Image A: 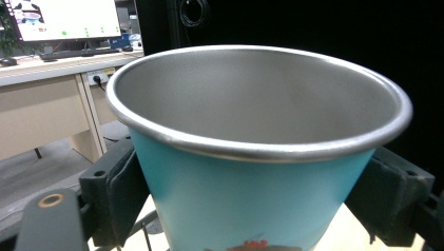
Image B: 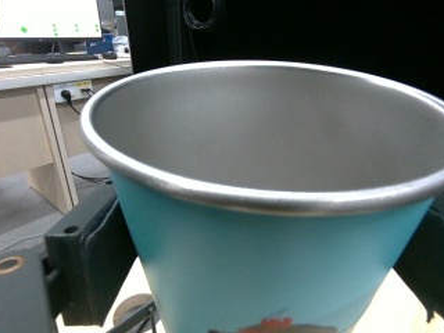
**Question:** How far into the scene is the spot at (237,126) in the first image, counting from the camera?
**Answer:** 0.13 m, roughly.

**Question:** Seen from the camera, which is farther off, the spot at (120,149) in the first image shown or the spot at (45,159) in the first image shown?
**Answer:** That's the spot at (45,159) in the first image shown.

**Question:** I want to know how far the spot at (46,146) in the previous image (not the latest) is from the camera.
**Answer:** The depth is 1.96 m.

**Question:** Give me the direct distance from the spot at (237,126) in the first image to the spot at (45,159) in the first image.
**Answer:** I'd say 2.16 m.

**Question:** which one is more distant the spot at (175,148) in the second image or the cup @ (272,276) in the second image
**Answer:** The spot at (175,148) in the second image is more distant.

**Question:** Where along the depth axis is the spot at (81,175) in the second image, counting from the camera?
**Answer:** Estimated at 1.97 m.

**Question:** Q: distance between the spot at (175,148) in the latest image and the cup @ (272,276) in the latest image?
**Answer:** About 0.07 m.

